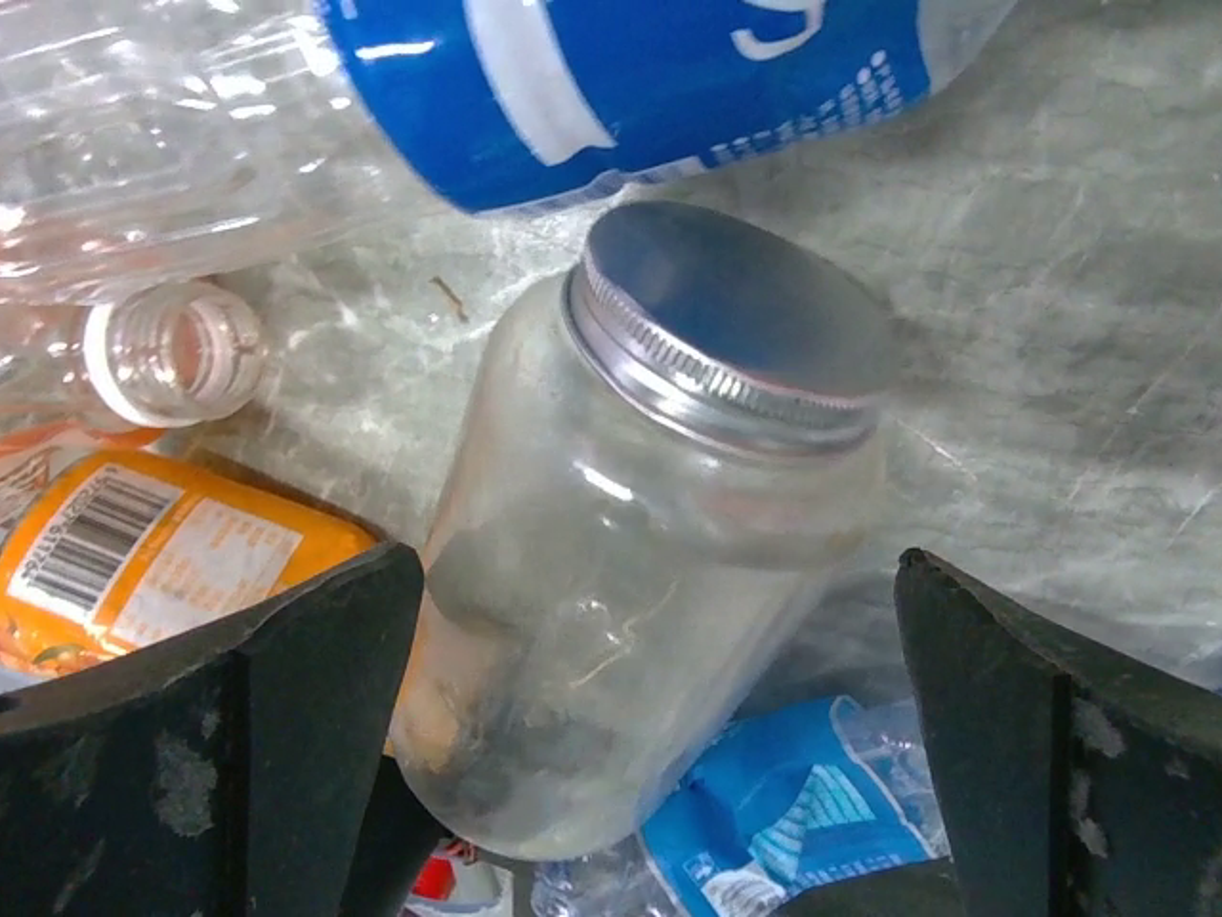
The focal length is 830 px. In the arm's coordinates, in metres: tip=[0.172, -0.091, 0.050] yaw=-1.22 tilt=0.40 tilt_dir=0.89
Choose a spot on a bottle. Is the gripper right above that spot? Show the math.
Bottle: pixel (147, 142)
Spot straight below the gripper: (655, 560)
Error right in the image: about -0.070 m
Error up in the image: about 0.071 m
Image right, in the arm's axes = (cos(yaw), sin(yaw)) = (cos(-1.22), sin(-1.22)) = (0.344, -0.939)
Image up, in the arm's axes = (-sin(yaw), cos(yaw)) = (0.939, 0.344)
Move = error right * image right + error up * image up = -0.070 * (0.344, -0.939) + 0.071 * (0.939, 0.344) = (0.043, 0.090) m
Goal = tip + move = (0.172, -0.091) + (0.043, 0.090) = (0.215, -0.001) m
Distance to move = sqrt(0.043^2 + 0.090^2) = 0.100 m
Lined up (within 0.02 m)? 0.100 >= 0.02, so no
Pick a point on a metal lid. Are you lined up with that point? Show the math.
Metal lid: pixel (734, 333)
Spot straight below the gripper: (655, 560)
Error right in the image: about 0.013 m
Error up in the image: about 0.046 m
Image right, in the arm's axes = (cos(yaw), sin(yaw)) = (cos(-1.22), sin(-1.22)) = (0.344, -0.939)
Image up, in the arm's axes = (-sin(yaw), cos(yaw)) = (0.939, 0.344)
Move = error right * image right + error up * image up = 0.013 * (0.344, -0.939) + 0.046 * (0.939, 0.344) = (0.048, 0.004) m
Goal = tip + move = (0.172, -0.091) + (0.048, 0.004) = (0.220, -0.087) m
Distance to move = sqrt(0.048^2 + 0.004^2) = 0.048 m
Lined up (within 0.02 m)? 0.048 >= 0.02, so no
